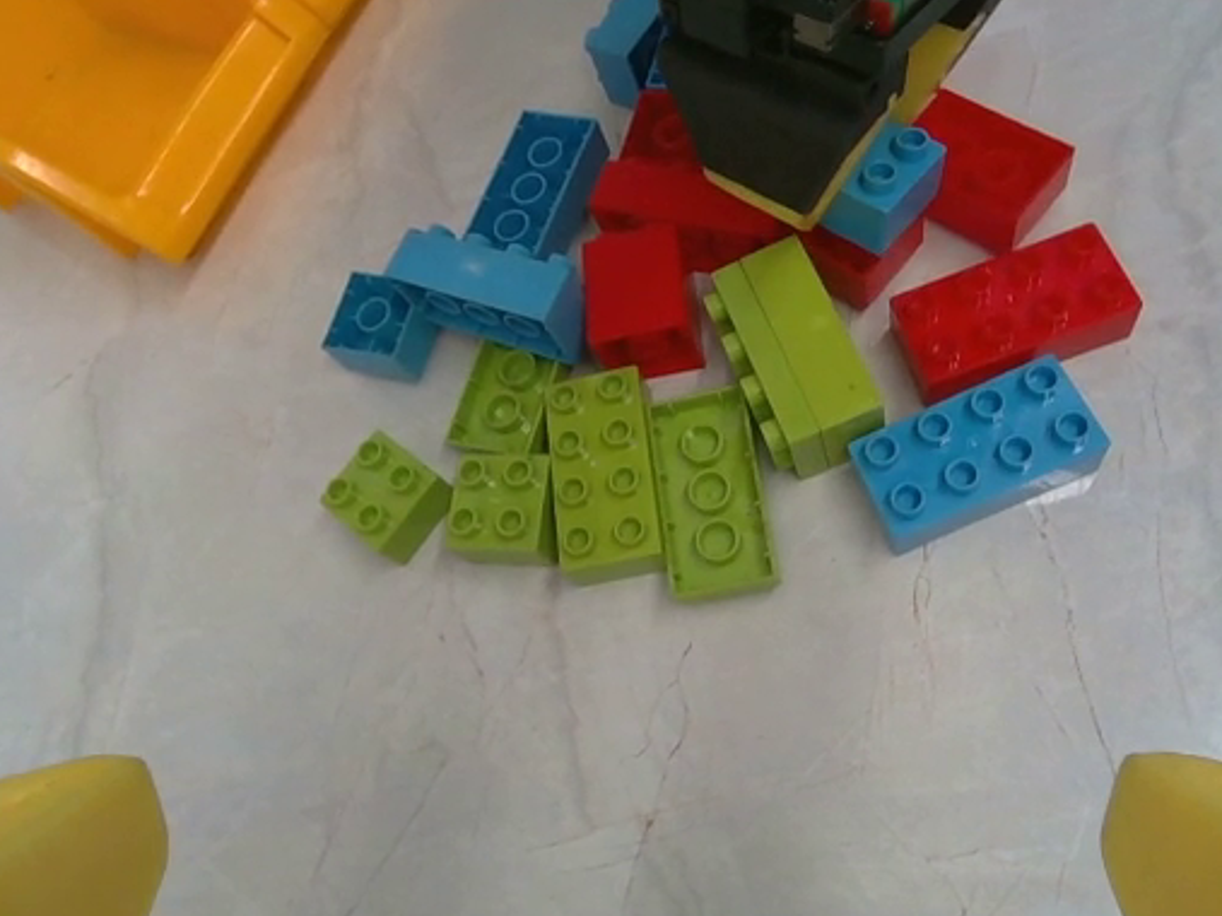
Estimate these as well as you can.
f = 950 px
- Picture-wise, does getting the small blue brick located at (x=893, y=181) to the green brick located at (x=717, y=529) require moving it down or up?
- Down
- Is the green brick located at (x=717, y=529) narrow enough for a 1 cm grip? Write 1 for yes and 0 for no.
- 0
